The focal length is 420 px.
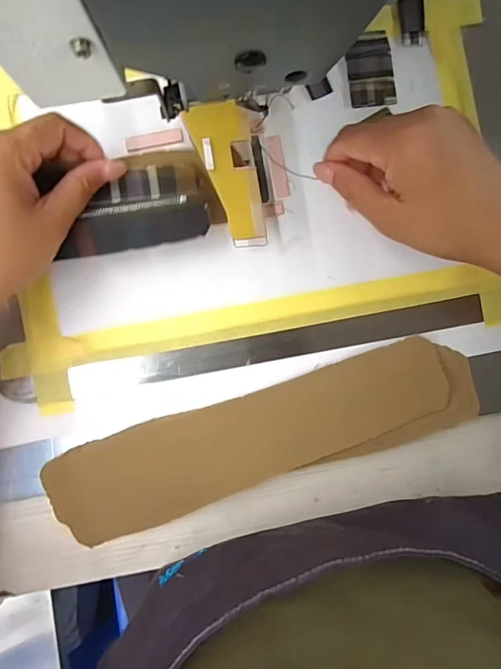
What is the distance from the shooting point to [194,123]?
290 mm

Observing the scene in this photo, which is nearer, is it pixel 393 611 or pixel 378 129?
pixel 393 611

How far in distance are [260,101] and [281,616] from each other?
0.31 meters

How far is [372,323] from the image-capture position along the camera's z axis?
0.32m

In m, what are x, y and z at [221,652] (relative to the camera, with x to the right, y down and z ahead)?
(-0.013, 0.148, 0.202)

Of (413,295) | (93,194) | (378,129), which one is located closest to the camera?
(378,129)

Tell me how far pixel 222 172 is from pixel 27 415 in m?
0.22

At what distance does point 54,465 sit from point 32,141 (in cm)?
21.0

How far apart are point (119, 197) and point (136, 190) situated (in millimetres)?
12

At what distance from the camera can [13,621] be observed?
2.323 feet

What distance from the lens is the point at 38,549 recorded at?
32.1cm

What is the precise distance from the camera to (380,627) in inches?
7.90

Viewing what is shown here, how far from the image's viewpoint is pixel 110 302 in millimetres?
314

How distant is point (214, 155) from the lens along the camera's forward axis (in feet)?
0.95

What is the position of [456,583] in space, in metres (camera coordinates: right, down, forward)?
(0.102, 0.122, 0.204)

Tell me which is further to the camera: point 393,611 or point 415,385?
point 415,385

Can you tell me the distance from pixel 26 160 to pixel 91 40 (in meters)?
0.10

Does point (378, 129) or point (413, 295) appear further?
point (413, 295)

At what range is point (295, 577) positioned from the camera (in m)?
0.19

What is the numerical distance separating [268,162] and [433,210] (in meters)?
0.13

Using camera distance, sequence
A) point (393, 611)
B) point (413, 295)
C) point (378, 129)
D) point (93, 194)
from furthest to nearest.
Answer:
point (413, 295), point (93, 194), point (378, 129), point (393, 611)

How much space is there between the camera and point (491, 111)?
1.045ft

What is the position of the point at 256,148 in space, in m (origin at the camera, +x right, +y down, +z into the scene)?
(0.005, -0.141, 0.320)
